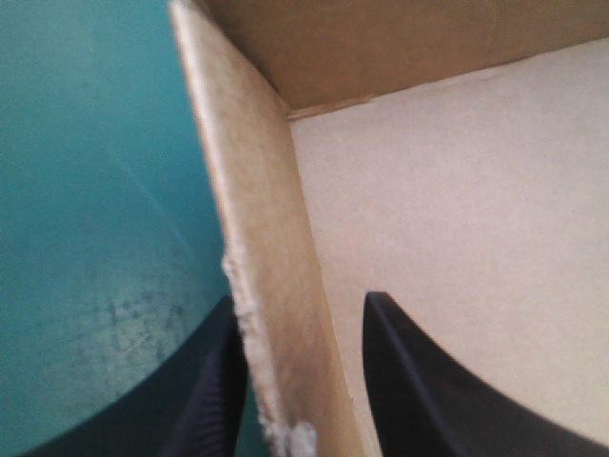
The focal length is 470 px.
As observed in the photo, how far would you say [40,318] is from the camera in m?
0.20

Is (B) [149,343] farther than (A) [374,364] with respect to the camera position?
Yes

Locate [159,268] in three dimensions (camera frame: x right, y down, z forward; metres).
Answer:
(-0.058, 0.026, 0.195)

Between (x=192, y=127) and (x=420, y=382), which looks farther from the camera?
(x=192, y=127)

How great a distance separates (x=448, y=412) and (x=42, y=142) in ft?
0.62

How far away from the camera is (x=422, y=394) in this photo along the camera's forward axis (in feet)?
0.24

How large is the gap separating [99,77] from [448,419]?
7.29 inches

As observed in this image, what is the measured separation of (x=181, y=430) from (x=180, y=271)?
136 millimetres

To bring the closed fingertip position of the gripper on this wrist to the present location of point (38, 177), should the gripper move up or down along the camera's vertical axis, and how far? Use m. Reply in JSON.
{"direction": "up", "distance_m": 0.043}

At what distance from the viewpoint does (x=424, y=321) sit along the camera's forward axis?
0.560 ft

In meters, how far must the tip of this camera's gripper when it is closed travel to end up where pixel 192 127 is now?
0.11

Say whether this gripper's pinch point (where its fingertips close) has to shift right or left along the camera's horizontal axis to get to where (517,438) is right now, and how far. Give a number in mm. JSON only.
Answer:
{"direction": "right", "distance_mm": 26}

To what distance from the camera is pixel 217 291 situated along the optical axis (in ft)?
0.64

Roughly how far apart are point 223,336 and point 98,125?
0.14 metres

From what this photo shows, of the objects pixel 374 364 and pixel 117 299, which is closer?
pixel 374 364

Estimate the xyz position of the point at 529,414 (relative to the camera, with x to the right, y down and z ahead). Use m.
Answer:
(0.033, 0.030, 0.069)

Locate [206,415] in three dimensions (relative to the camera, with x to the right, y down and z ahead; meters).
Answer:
(-0.015, 0.034, 0.076)

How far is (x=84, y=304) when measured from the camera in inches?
7.75

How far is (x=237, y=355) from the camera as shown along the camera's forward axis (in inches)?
4.04

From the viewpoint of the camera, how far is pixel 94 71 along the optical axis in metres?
0.20

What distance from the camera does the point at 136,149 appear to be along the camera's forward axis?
19.5 centimetres

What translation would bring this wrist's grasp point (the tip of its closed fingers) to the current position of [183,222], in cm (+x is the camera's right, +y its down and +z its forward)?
(-5.0, -2.4, 7.4)

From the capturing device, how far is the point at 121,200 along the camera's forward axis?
0.641 feet

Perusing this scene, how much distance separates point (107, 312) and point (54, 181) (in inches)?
2.31

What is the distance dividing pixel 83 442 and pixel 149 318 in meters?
0.14
